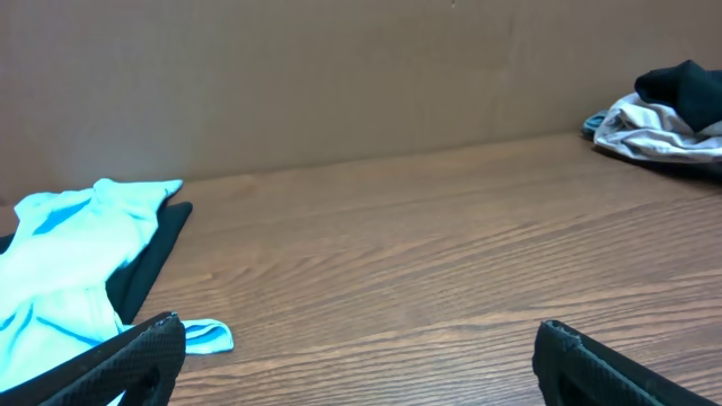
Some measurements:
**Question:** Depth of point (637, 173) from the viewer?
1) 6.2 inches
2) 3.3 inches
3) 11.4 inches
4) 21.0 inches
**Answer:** 4

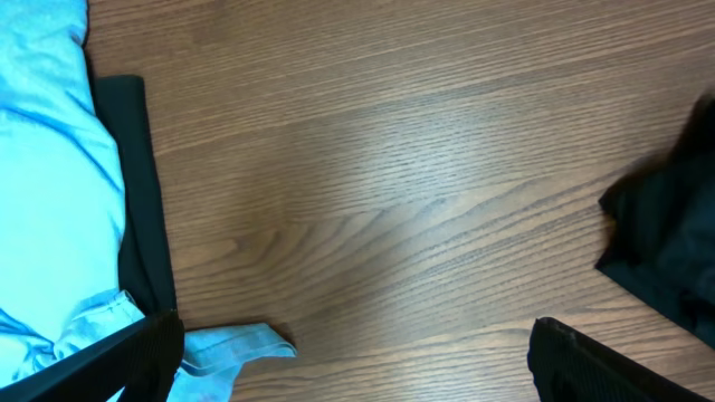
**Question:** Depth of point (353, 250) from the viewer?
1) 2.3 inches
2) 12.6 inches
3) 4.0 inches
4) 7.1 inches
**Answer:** 2

